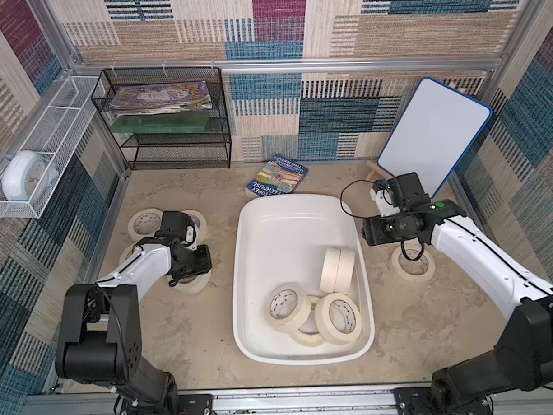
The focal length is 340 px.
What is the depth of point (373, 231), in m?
0.777
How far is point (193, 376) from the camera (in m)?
0.798
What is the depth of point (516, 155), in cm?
94.8
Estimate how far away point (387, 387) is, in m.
0.789
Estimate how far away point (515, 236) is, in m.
0.964
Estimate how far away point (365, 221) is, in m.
0.799
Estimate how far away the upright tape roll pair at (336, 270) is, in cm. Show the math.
Actual size ≈ 11.2 cm
Edges: (333, 292), (340, 247)
Size in pixels = √((340 - 333)² + (292 - 247)²) = 46 px
Distance from the camera = focal length · actual size / size in pixels = 340 · 11.2 / 46 = 82.8 cm
